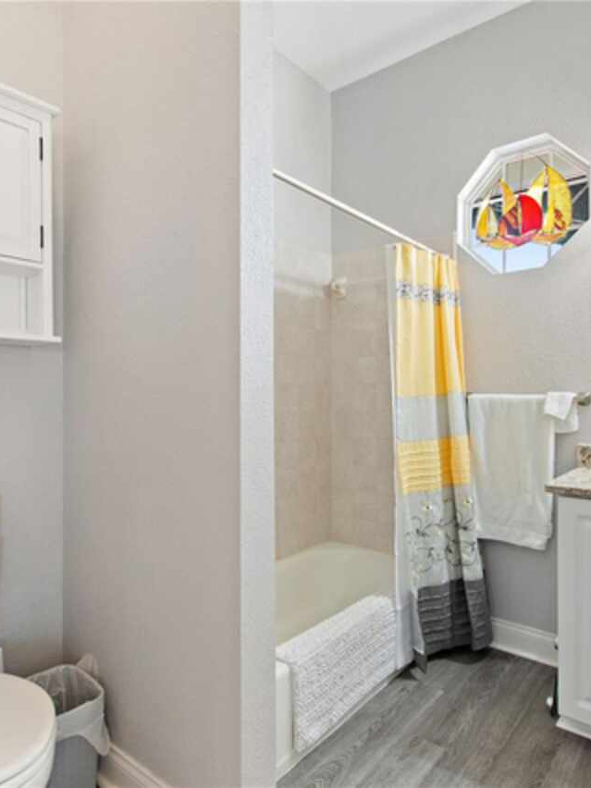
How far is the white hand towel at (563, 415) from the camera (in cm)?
212.9
